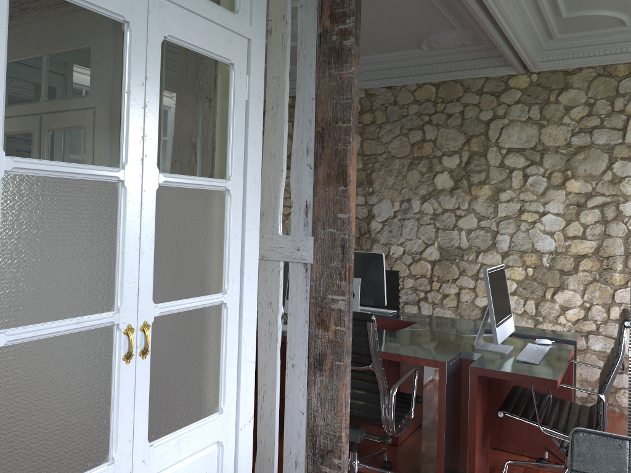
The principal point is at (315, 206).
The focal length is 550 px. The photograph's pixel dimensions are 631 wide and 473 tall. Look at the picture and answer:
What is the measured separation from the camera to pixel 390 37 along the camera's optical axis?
457 centimetres

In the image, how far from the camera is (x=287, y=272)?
4155mm

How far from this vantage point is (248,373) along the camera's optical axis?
7.16 ft

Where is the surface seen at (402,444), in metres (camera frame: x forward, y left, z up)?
(3.59, -0.57, -1.57)

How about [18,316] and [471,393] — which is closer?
[18,316]

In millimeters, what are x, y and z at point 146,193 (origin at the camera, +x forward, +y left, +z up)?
(1726, 533, 39)

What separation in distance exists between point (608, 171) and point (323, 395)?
10.7ft

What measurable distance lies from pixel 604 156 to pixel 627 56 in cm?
79

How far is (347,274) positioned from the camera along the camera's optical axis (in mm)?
2341

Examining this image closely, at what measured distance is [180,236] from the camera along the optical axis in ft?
6.16

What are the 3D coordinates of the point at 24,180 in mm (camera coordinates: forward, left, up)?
(1395, 743, 66)

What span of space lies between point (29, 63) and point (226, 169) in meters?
0.82

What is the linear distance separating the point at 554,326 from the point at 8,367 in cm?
426

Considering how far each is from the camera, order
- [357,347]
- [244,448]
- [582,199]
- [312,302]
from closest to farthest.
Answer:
[244,448], [312,302], [357,347], [582,199]

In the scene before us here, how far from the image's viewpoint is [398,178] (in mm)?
5295

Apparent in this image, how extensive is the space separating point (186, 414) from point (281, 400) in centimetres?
260

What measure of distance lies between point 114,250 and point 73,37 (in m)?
0.62

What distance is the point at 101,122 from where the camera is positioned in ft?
5.23

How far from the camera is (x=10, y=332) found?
1.36 m

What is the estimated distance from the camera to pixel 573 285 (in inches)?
177

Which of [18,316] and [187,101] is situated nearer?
[18,316]

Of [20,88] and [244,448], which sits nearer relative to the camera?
[20,88]

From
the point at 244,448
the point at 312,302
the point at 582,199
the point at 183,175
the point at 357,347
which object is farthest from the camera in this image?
the point at 582,199
